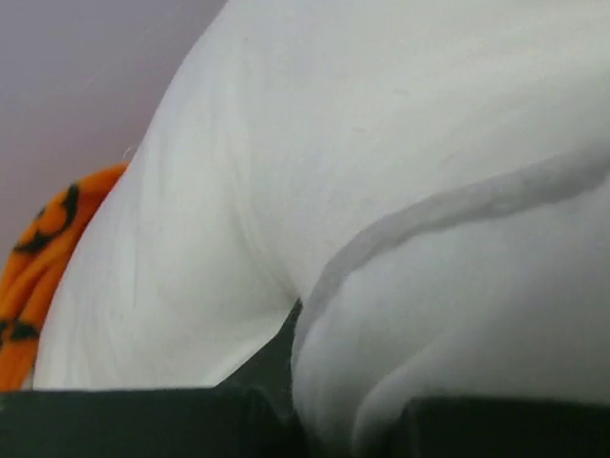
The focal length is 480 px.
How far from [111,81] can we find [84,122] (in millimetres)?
47

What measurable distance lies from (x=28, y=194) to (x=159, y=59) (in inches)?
7.13

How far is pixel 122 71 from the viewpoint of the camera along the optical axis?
47.2 centimetres

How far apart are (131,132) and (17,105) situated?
9.9 cm

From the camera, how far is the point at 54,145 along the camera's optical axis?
46.8 centimetres

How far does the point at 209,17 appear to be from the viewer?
0.49m

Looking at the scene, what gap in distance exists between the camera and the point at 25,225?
1.586 ft

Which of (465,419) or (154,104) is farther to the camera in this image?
(154,104)

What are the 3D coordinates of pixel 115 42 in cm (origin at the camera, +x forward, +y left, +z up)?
(45.7, 17.4, 17.1)

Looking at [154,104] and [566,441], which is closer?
[566,441]

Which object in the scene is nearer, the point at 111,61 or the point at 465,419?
the point at 465,419

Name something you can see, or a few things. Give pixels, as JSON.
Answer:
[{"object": "pillowcase", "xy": [33, 275]}]

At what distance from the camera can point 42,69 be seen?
435 mm

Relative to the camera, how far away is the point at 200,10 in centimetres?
48.6

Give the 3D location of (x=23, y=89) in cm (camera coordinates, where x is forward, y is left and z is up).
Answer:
(43.4, 24.3, 12.0)

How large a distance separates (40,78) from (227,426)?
19.11 inches

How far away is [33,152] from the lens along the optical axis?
46.0 cm

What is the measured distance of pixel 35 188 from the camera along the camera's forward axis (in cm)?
47.5
